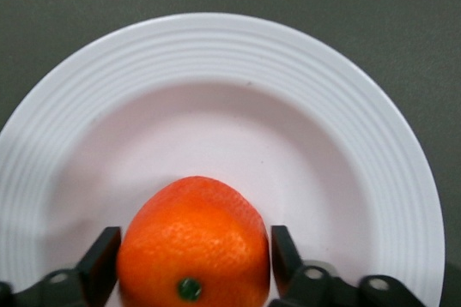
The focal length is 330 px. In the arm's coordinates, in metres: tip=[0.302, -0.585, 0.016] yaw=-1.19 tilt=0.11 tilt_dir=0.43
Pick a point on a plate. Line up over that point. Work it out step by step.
Plate: at (215, 56)
Where the gripper would land: (197, 253)
Error right in the image ≈ 0.011 m
Error up in the image ≈ 0.096 m
Image right, in the arm's axes = (cos(yaw), sin(yaw)) = (cos(-1.19), sin(-1.19)) = (0.372, -0.928)
Image up, in the arm's axes = (-sin(yaw), cos(yaw)) = (0.928, 0.372)
Move = error right × image right + error up × image up = 0.011 × (0.372, -0.928) + 0.096 × (0.928, 0.372) = (0.093, 0.026) m
Target = tip + move = (0.302, -0.585) + (0.093, 0.026) = (0.395, -0.559) m
Distance to move = √(0.093² + 0.026²) = 0.097 m
Lined up to begin with (within 0.02 m)? 0.097 ≥ 0.02, so no
